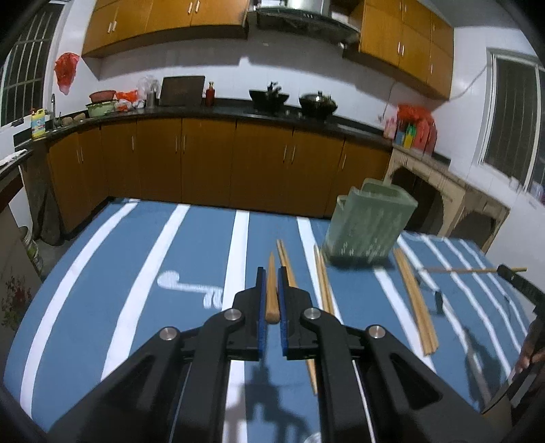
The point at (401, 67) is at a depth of 1164 millimeters.
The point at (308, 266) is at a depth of 346 millimeters.
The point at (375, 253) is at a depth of 351 millimeters.
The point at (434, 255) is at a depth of 439 millimeters.
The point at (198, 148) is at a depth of 1332 millimeters.
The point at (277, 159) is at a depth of 1418 millimeters.
